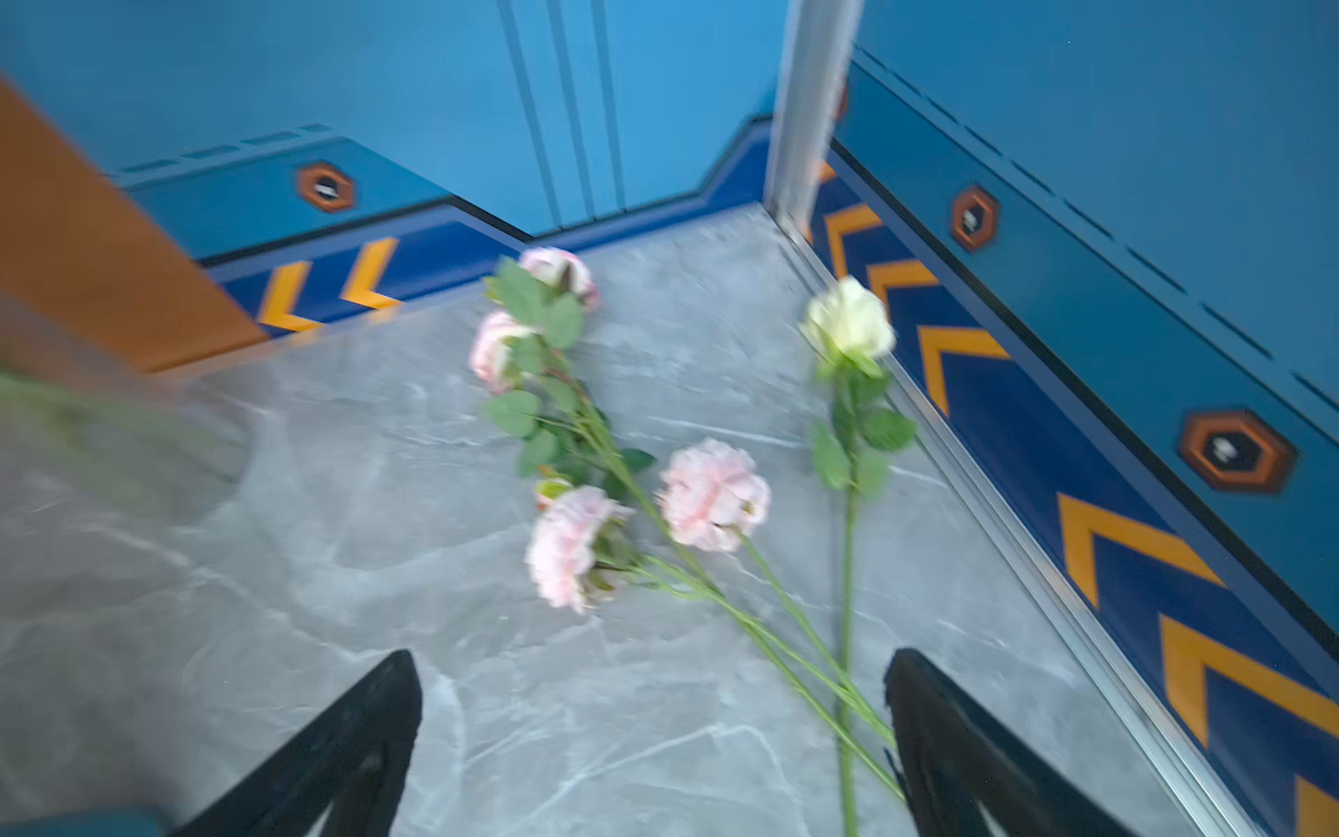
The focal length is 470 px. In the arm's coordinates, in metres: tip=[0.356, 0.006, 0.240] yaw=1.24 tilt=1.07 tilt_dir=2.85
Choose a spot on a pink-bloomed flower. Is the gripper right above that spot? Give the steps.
Pink-bloomed flower: at (713, 498)
Going straight down, the gripper lands at: (677, 724)
Error right in the picture ≈ 0.029 m
Error up in the picture ≈ 0.116 m
Picture right, in the arm's axes = (cos(yaw), sin(yaw)) = (cos(1.24), sin(1.24)) = (0.325, 0.946)
Picture up, in the arm's axes = (-sin(yaw), cos(yaw)) = (-0.946, 0.325)
Move = error right · picture right + error up · picture up = 0.029 · (0.325, 0.946) + 0.116 · (-0.946, 0.325) = (-0.100, 0.065) m
Goal = tip + move = (0.356, 0.006) + (-0.100, 0.065) = (0.256, 0.071) m
Length of the move = √((-0.100)² + 0.065²) = 0.119 m
Lined up (within 0.02 m)? 0.119 ≥ 0.02, so no
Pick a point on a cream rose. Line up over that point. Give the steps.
Cream rose: at (844, 326)
Going straight down, the gripper lands at: (677, 724)
Error right in the picture ≈ 0.147 m
Error up in the picture ≈ 0.253 m
Picture right, in the arm's axes = (cos(yaw), sin(yaw)) = (cos(1.24), sin(1.24)) = (0.325, 0.946)
Picture up, in the arm's axes = (-sin(yaw), cos(yaw)) = (-0.946, 0.325)
Move = error right · picture right + error up · picture up = 0.147 · (0.325, 0.946) + 0.253 · (-0.946, 0.325) = (-0.192, 0.221) m
Goal = tip + move = (0.356, 0.006) + (-0.192, 0.221) = (0.164, 0.227) m
Length of the move = √((-0.192)² + 0.221²) = 0.293 m
Lined up already (within 0.02 m)? 0.293 ≥ 0.02, so no
